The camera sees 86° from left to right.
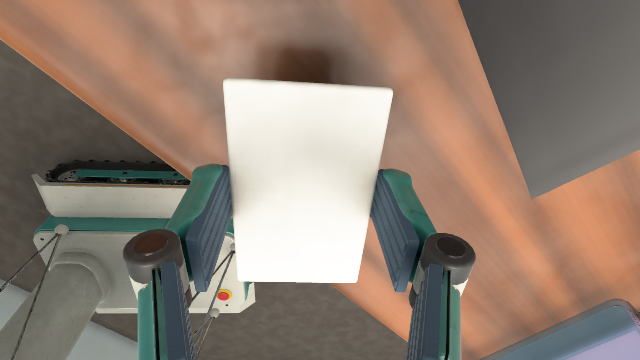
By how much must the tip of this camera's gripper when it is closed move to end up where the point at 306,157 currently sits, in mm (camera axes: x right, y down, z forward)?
(1, -19, -3)

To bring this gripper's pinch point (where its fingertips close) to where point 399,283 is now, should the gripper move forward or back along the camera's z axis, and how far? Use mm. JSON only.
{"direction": "back", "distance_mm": 21}

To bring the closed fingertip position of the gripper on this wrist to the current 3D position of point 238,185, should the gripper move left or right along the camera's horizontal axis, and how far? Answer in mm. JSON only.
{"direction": "left", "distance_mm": 26}

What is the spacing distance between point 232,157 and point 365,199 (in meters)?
0.057

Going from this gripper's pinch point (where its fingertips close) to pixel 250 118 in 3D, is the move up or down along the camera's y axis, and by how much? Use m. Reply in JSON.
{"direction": "up", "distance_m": 0.033}

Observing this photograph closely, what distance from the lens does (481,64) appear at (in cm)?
16.2

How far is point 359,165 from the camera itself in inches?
5.34

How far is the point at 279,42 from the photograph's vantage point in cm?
15.3

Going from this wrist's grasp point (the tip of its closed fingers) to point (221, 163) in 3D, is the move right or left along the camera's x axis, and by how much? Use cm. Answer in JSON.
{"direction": "left", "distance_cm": 4.7}

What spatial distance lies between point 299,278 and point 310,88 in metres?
0.095

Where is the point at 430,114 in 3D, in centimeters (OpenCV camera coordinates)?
(5.7, -3.4, 17.5)

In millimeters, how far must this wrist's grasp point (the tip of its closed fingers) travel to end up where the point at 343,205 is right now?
19

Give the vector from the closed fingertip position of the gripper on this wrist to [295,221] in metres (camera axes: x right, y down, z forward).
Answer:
(-0.004, 0.007, 0.013)

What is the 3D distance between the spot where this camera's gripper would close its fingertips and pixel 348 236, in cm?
3.1

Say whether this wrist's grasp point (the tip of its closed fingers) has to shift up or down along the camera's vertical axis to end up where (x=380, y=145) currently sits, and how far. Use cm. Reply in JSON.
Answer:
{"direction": "up", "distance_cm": 2.4}

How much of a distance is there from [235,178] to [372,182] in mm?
55

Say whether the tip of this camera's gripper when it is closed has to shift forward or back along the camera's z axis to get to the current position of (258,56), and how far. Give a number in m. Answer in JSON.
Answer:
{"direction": "forward", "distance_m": 0.020}

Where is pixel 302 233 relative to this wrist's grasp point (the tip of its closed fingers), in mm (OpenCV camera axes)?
(-1, 13, 17)

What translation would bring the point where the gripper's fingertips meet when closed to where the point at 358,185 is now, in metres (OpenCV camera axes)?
(0.022, -0.008, 0.005)

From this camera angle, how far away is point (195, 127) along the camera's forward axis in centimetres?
17.2
